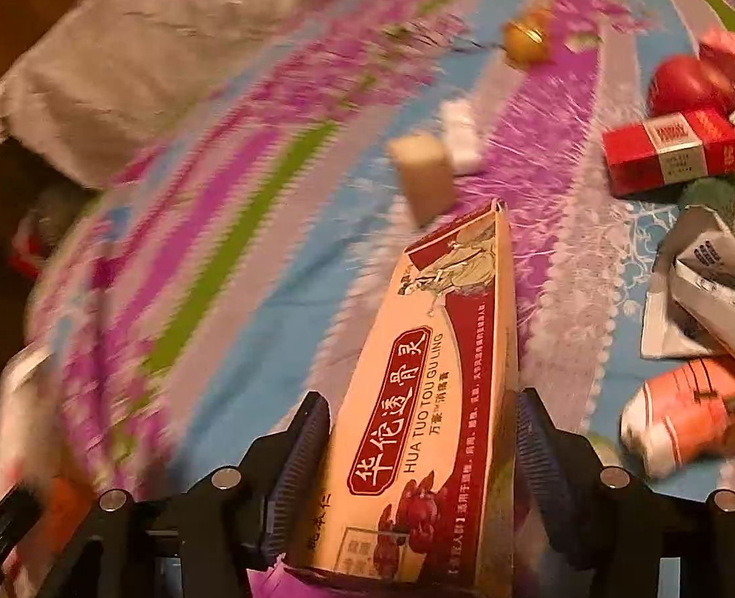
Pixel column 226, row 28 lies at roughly 1027 mm from the camera.
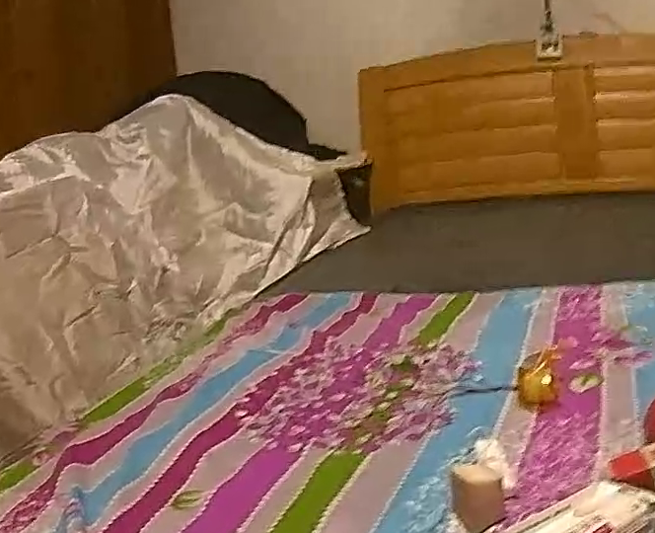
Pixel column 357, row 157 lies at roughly 2107 mm from the camera.
